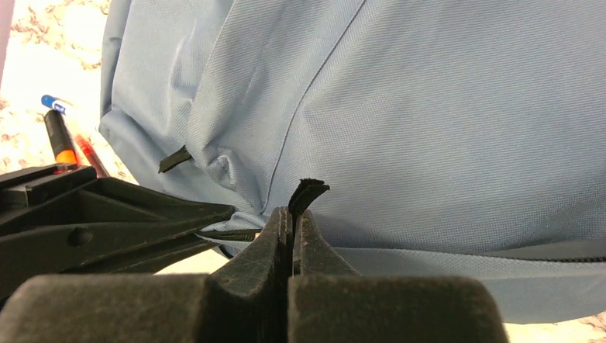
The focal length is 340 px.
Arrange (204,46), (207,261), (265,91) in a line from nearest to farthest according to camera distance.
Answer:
(265,91)
(204,46)
(207,261)

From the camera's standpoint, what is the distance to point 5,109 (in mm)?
526

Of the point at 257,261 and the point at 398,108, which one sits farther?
the point at 398,108

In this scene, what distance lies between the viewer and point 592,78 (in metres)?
0.147

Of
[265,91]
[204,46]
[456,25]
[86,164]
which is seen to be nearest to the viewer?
[456,25]

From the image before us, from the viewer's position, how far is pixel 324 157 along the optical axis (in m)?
0.182

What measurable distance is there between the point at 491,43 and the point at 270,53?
0.113 m

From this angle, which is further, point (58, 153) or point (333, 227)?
point (58, 153)

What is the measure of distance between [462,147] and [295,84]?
9.3cm

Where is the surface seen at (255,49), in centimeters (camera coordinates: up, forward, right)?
(6.8, 18.8, -2.7)

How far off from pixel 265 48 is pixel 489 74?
0.384 ft

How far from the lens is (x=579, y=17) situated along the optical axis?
14.9 cm

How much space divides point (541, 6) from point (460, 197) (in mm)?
96

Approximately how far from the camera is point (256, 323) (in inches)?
2.03

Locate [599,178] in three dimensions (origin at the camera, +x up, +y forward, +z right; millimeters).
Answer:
(-3, 145, 131)

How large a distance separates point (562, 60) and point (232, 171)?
17.2 cm

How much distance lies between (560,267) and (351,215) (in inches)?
3.69

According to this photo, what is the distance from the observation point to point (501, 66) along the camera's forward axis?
0.518ft

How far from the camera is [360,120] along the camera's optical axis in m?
0.176

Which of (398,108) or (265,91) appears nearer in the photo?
(398,108)

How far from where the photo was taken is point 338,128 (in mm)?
179

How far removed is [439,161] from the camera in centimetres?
16.5

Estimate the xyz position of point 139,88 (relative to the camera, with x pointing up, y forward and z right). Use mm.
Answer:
(61, 250, -121)
